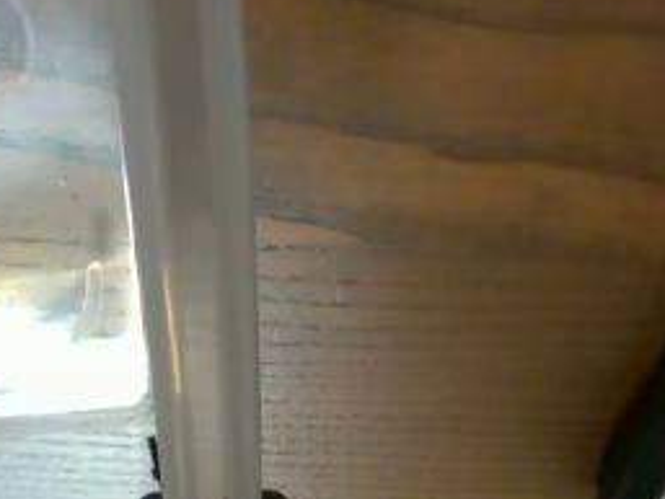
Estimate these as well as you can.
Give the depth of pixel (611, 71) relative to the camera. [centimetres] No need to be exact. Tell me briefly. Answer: From where the picture was taken, pixel (611, 71) is about 17 cm away.
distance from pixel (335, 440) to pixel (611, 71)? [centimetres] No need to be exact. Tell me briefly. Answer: Between pixel (335, 440) and pixel (611, 71), the distance is 10 cm.
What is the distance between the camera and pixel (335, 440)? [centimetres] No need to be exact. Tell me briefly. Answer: The estimated depth of pixel (335, 440) from the camera is 20 cm.
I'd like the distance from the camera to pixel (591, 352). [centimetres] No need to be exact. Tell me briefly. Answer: The range from the camera to pixel (591, 352) is 20 cm.
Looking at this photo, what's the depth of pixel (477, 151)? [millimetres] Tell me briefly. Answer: From where the picture was taken, pixel (477, 151) is about 171 mm away.
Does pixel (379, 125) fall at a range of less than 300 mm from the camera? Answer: yes
